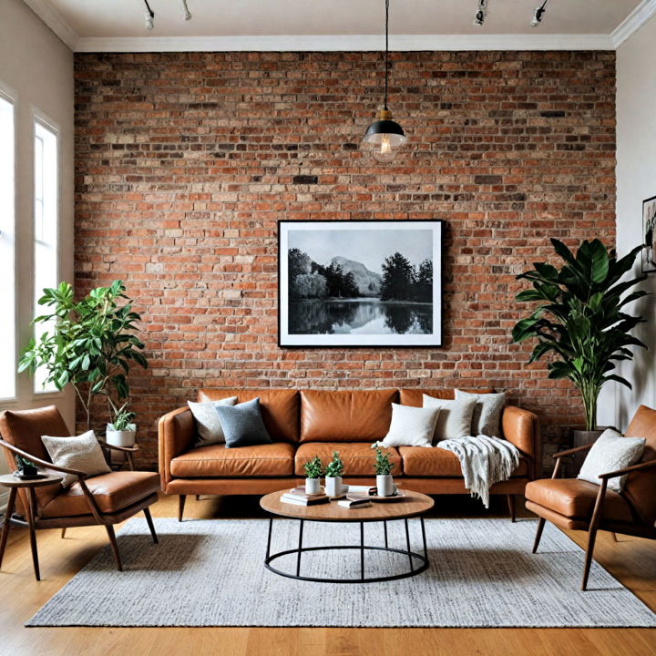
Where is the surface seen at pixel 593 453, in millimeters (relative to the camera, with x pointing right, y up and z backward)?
(1648, -777, -4566)

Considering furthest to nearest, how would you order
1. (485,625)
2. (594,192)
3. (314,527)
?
(594,192), (314,527), (485,625)

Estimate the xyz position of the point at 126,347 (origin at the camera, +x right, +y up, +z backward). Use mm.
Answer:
(-1789, -174, -6523)

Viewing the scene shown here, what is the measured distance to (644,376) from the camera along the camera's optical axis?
19.6 ft

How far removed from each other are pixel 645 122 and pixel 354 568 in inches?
168

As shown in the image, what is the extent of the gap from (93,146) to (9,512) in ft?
12.1

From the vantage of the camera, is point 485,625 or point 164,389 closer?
point 485,625

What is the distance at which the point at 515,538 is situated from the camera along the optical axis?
16.4 feet

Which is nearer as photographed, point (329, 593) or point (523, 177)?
point (329, 593)

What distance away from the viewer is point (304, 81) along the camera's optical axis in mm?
6621

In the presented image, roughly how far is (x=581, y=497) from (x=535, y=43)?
4282mm

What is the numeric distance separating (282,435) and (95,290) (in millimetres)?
2007

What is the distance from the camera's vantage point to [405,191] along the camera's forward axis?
661cm

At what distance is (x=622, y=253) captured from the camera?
6.43m

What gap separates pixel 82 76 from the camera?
6.66m

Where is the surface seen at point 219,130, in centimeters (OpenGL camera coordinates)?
(-98, 178, -664)

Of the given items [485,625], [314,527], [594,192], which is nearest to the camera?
[485,625]

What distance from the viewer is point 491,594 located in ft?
12.7

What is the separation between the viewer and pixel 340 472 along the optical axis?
443 centimetres

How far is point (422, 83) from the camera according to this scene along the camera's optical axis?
6605mm

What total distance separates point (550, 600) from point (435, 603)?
602mm

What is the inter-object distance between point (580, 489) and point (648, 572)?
63 cm
